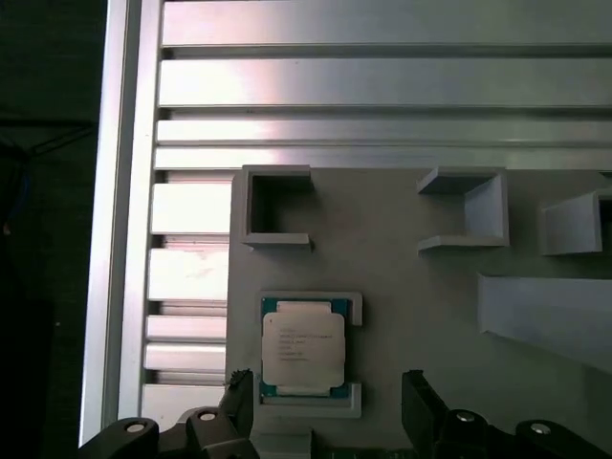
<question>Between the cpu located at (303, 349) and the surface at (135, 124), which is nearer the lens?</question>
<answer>The cpu located at (303, 349).</answer>
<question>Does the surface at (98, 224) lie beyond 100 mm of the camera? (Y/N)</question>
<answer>Y.</answer>
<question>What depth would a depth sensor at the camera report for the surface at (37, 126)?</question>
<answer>902 mm.</answer>
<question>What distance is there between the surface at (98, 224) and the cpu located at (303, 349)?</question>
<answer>146 mm.</answer>
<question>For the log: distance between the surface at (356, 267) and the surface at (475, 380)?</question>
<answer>90 mm.</answer>
